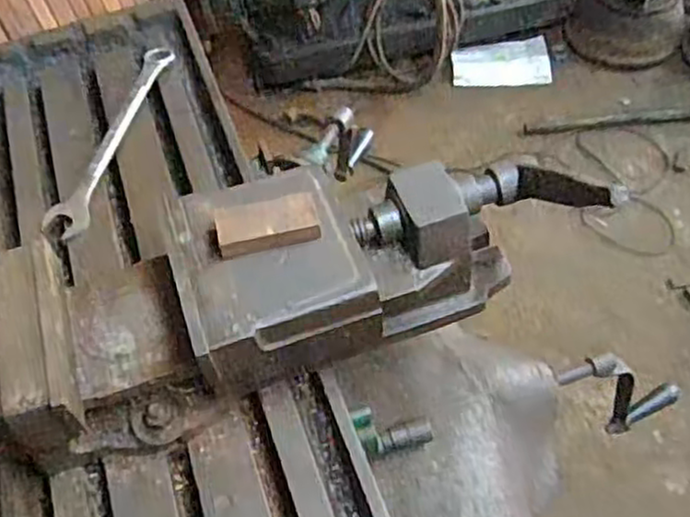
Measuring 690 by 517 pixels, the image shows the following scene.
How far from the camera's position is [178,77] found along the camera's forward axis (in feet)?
2.71

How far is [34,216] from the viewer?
0.72 metres

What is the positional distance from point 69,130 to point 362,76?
138.5 centimetres

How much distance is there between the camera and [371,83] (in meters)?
2.09

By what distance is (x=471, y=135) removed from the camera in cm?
202.6

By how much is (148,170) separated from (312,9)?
4.365ft

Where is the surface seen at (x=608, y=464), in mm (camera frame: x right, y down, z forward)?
(512, 401, 1448)

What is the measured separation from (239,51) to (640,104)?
1.09 meters

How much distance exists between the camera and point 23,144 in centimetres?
79.1

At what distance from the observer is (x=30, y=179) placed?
0.76 metres

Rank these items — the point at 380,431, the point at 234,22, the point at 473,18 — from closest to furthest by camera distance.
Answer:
1. the point at 380,431
2. the point at 234,22
3. the point at 473,18

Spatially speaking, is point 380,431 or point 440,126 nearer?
point 380,431

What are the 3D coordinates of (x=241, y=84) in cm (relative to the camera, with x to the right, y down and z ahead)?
(-28.6, -48.2, 206.1)

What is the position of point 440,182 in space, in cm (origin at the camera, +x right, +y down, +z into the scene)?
(7.2, -5.7, 56.0)

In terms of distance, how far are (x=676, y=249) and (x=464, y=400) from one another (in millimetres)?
1206

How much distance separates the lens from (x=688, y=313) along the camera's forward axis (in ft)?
5.40

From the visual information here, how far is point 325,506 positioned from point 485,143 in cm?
160.7

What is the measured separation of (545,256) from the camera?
172.8cm

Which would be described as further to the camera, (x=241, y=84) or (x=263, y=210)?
(x=241, y=84)

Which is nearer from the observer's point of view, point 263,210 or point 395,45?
point 263,210

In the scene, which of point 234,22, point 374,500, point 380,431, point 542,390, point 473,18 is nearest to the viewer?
point 374,500

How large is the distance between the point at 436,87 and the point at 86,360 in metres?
1.73

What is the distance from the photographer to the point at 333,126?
922 millimetres
